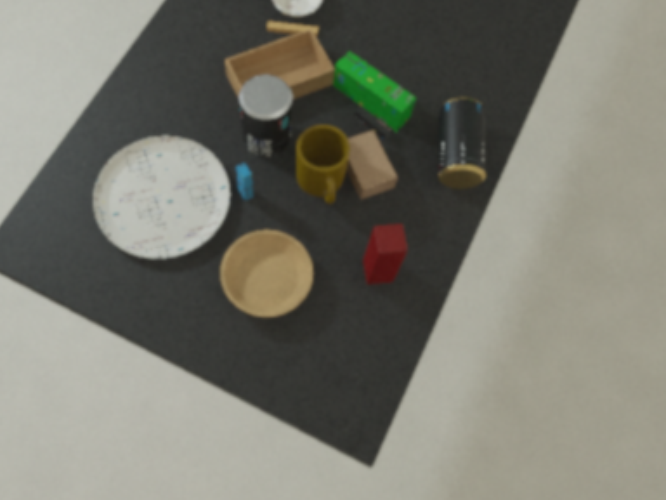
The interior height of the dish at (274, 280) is 2.2 cm.
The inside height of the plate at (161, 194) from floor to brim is 1.2 cm.
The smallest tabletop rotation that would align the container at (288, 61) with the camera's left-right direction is 26°.
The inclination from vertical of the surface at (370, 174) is 89°.
